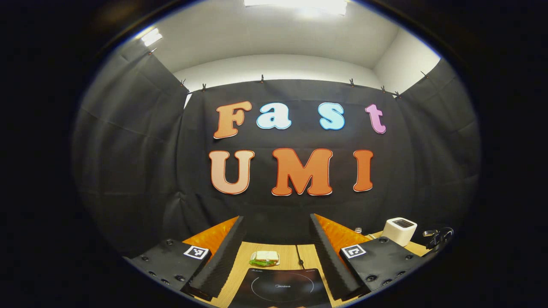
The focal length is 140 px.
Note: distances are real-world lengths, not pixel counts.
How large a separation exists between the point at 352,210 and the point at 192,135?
1.175 m

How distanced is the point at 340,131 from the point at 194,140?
96.6cm

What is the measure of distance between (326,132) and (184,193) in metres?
1.027

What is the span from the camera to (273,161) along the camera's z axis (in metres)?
0.752

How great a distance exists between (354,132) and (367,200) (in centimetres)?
47.4

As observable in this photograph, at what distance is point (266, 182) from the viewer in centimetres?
73.7

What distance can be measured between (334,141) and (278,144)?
12.72 inches

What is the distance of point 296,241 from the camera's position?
65.3 cm

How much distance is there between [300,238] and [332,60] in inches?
89.19

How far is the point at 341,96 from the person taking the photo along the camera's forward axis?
0.782m

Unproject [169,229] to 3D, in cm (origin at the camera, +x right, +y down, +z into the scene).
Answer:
(-67.2, 55.2, 57.3)

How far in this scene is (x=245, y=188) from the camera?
0.747 meters

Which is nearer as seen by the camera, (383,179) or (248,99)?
(383,179)

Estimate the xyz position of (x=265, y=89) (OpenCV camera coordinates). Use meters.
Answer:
(-0.048, -0.530, 0.869)

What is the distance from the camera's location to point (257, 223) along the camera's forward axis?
0.700 meters

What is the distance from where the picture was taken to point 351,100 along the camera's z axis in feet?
2.510

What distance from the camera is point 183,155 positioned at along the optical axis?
82.6 cm

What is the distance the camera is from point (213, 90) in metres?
0.918

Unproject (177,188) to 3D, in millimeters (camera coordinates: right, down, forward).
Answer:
(-669, 266, 777)
